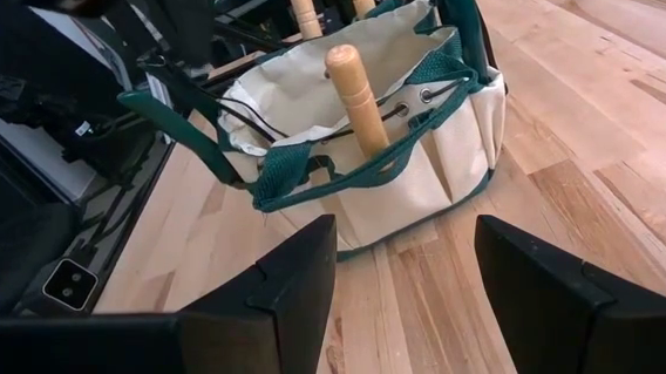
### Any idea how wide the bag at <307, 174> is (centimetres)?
About 19.6 centimetres across.

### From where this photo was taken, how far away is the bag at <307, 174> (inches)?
About 9.3 inches from the camera.

